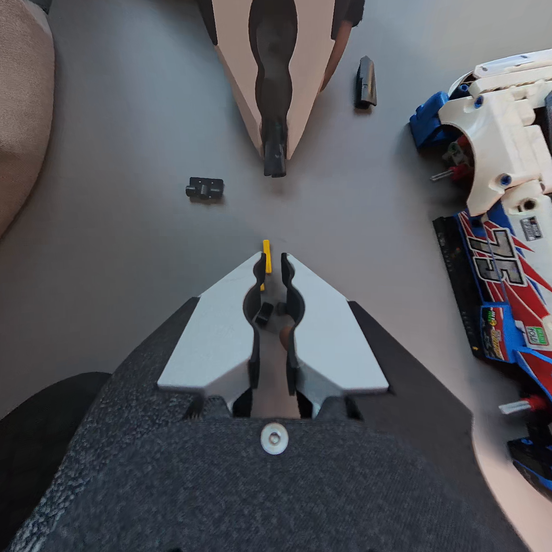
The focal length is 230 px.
Input: What distance separates the point at 182,129 from the camera? In m, please. Format: JSON
Output: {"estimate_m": 0.174}
Input: depth of the point at 157,193
In m, please. Format: JSON
Output: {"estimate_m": 0.168}
Input: Now determine: the point at 445,394 or the point at 54,391, which is farther from the camera? Format: JSON
Output: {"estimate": "point at 54,391"}
Input: Tell me how far into the scene the point at 223,254 sits, measured from the camera. In m, please. Format: JSON
Output: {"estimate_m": 0.163}
Input: depth from camera for the point at 254,13
In m, please. Format: JSON
Output: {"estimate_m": 0.123}
Input: distance camera the point at 496,285
In m, please. Format: JSON
Output: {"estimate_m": 0.142}
